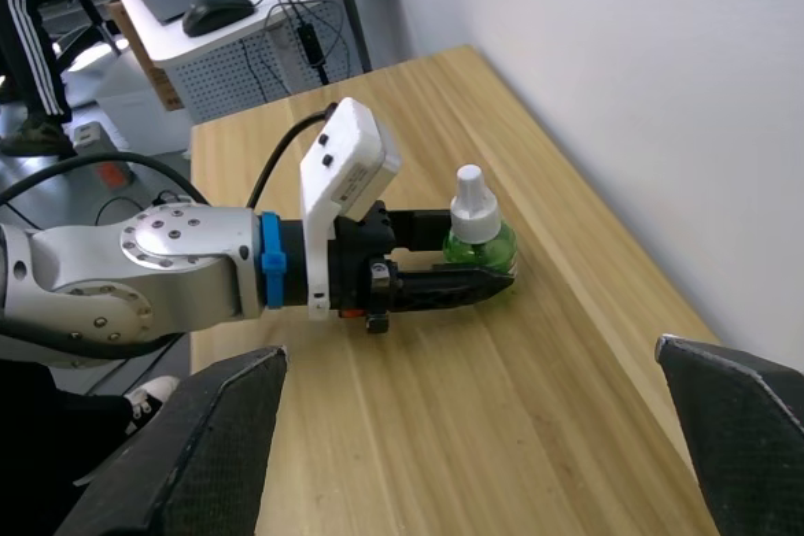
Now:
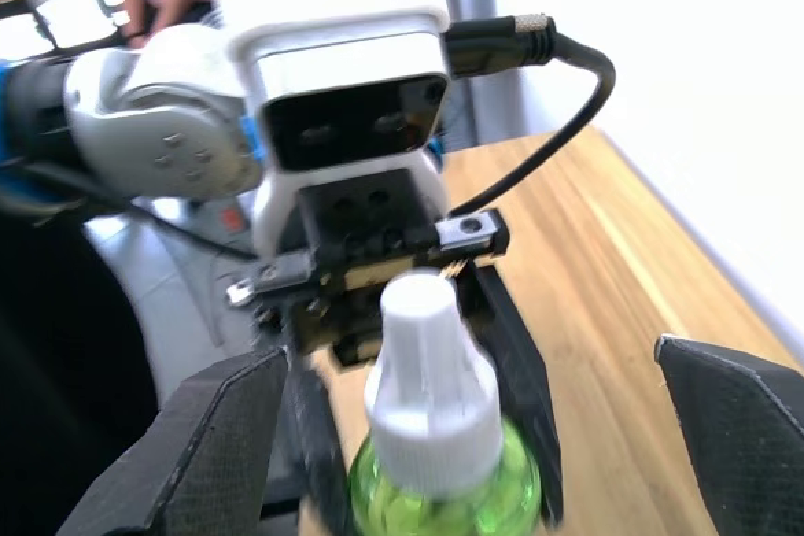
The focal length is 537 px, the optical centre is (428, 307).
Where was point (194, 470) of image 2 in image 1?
on the gripper
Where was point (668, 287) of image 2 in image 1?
[548, 215]
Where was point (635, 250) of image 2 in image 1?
[516, 178]
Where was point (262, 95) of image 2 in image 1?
moved
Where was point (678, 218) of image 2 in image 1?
[557, 141]
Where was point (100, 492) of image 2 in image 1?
on the gripper
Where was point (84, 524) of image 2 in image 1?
on the gripper
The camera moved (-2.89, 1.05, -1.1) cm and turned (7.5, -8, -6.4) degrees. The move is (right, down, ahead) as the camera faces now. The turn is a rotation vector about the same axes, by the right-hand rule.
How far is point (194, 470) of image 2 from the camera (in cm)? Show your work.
Same point in image 1: it moves with the camera, so can't triangulate
Estimated depth ≈ 6.5 cm
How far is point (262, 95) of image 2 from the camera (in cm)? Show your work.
Same point in image 1: it moved, so can't triangulate
Estimated depth ≈ 10.5 cm
